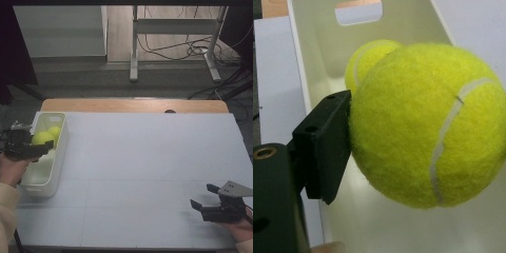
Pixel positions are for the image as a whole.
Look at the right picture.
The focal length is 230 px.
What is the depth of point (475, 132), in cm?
6.6
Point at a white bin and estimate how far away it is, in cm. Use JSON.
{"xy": [484, 221], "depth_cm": 15.9}
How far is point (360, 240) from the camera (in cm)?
17.6
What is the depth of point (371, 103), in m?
0.070
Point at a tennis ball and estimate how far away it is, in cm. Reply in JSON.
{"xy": [431, 125], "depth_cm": 6.3}
